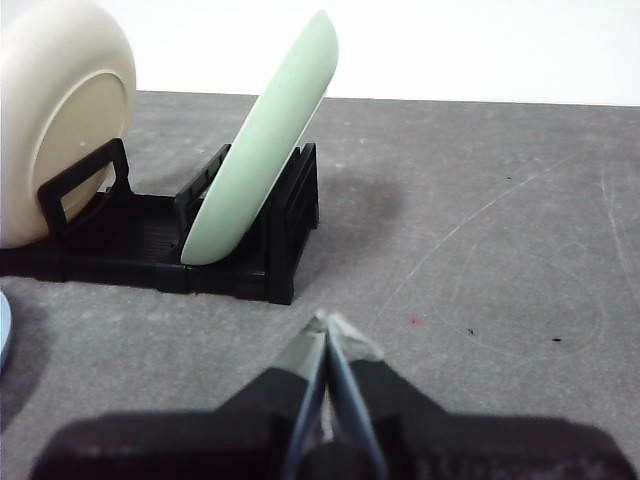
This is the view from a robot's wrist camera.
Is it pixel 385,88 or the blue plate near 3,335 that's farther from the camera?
pixel 385,88
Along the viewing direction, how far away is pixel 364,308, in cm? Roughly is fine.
32 centimetres
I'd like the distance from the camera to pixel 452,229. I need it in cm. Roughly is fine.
40 centimetres
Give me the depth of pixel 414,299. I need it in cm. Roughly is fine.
32 centimetres
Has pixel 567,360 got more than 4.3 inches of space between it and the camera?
yes
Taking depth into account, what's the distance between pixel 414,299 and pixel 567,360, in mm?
100 millimetres
